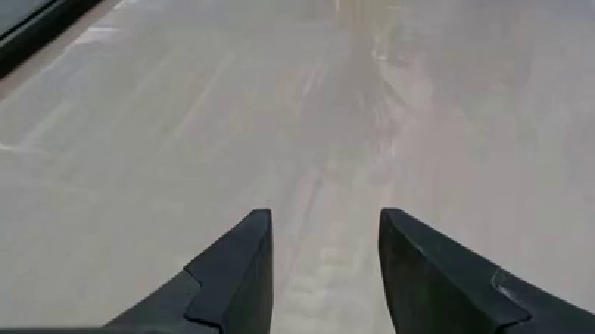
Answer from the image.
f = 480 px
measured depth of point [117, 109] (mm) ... 306
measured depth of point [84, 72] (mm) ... 341
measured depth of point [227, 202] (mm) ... 244
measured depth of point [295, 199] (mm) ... 244
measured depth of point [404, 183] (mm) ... 248
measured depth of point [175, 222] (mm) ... 236
